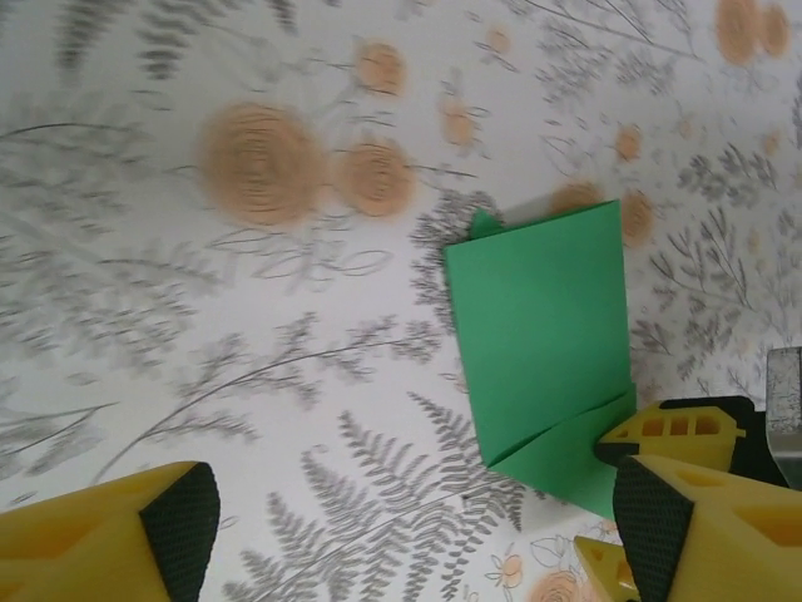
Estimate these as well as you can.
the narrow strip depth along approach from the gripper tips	12.2 centimetres
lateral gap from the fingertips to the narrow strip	right: 5.8 centimetres
